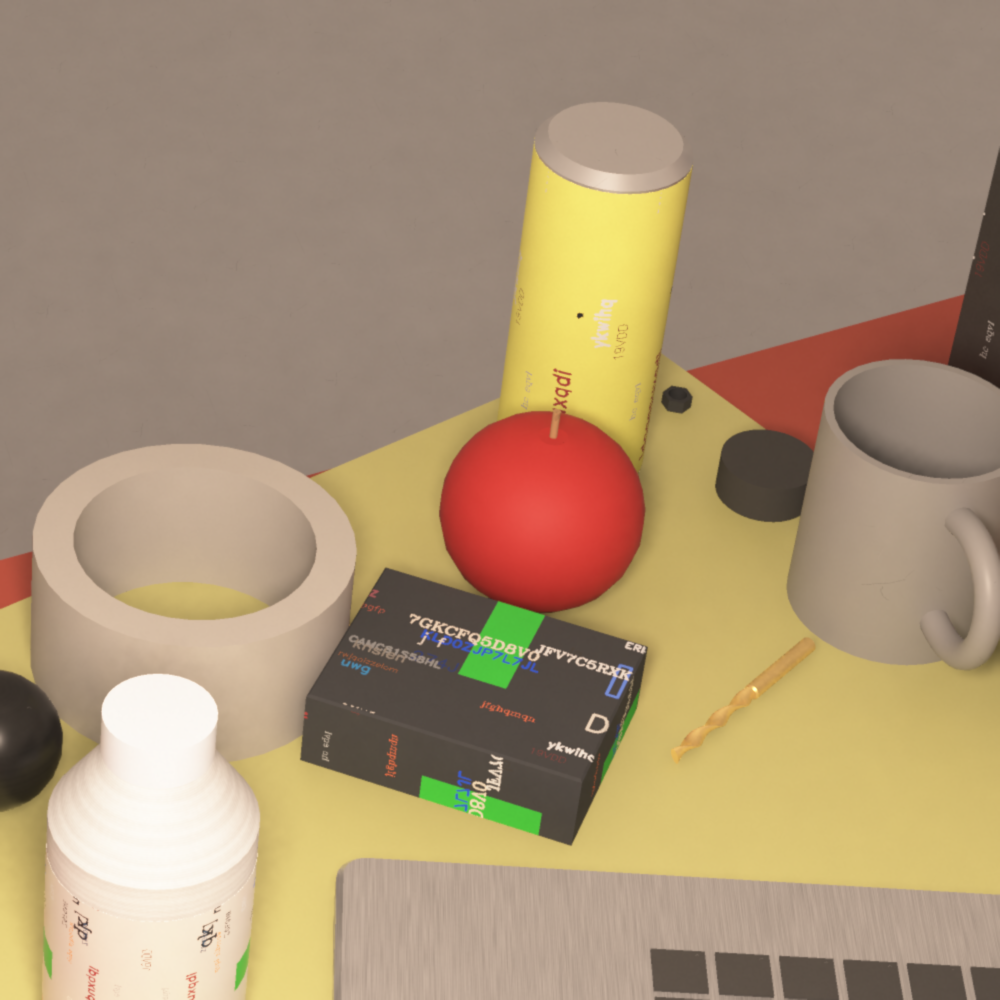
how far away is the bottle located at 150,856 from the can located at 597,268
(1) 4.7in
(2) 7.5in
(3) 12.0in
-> (3) 12.0in
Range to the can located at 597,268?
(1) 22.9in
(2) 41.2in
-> (2) 41.2in
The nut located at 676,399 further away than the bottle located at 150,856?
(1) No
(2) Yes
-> (2) Yes
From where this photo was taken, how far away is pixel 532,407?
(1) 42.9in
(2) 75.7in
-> (1) 42.9in
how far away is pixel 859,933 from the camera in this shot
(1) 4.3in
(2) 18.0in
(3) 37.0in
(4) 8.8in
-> (3) 37.0in
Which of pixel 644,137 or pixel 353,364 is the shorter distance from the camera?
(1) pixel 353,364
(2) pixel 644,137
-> (2) pixel 644,137
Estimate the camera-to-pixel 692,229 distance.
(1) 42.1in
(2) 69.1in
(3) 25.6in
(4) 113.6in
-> (4) 113.6in
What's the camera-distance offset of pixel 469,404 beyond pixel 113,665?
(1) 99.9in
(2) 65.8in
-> (2) 65.8in
